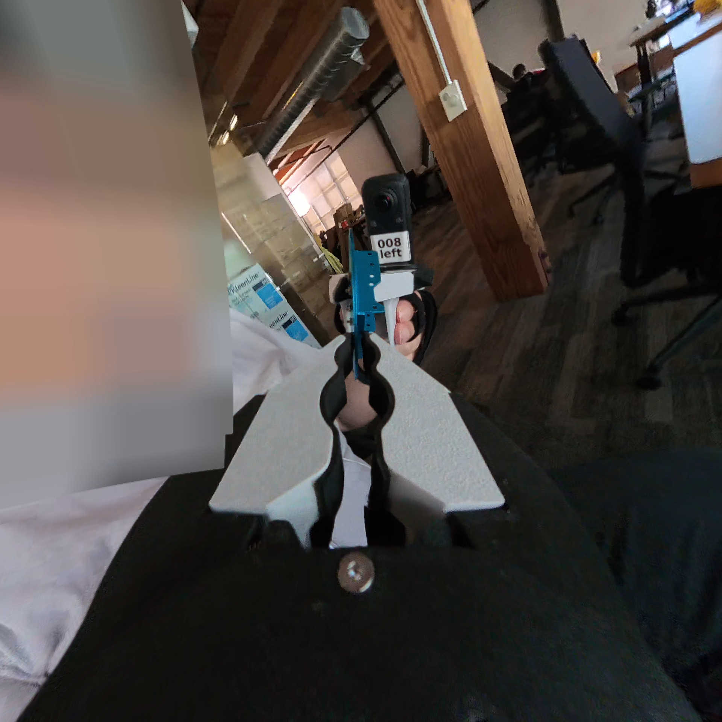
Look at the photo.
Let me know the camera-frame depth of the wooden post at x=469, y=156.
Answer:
~1.51 metres.
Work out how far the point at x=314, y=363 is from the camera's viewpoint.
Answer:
~0.11 metres.
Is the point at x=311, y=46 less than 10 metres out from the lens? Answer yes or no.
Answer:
Yes.
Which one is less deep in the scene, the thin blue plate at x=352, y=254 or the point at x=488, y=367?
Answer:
The thin blue plate at x=352, y=254.
